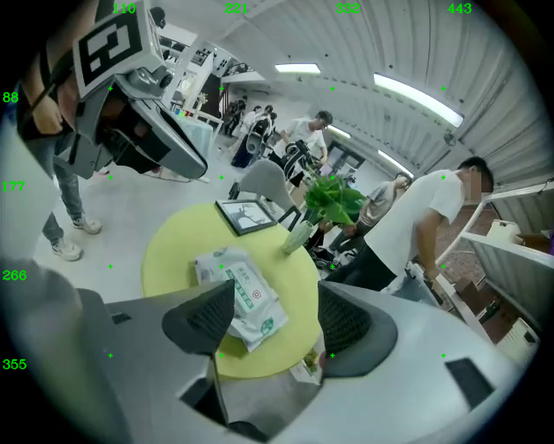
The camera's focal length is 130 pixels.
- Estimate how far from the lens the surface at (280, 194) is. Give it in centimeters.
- The picture puts the surface at (280, 194) at a depth of 109.4 cm.
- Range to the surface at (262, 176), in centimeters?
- Judging by eye, the surface at (262, 176) is 102.2 cm from the camera.
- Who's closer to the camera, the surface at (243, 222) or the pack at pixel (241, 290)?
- When the surface at (243, 222) and the pack at pixel (241, 290) are compared by distance to the camera, the closer is the pack at pixel (241, 290).
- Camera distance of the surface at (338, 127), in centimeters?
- The surface at (338, 127) sits 410.9 cm from the camera.
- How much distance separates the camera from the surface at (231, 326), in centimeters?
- In this image, the depth of the surface at (231, 326) is roughly 17.0 cm.
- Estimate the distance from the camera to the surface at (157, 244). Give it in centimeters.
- The camera depth at the surface at (157, 244) is 21.9 cm.
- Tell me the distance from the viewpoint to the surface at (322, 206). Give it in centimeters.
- Along the camera's viewing axis, the surface at (322, 206) is 31.5 cm out.
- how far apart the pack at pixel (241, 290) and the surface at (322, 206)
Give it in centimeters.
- The straight-line distance between the pack at pixel (241, 290) and the surface at (322, 206) is 25.9 cm.
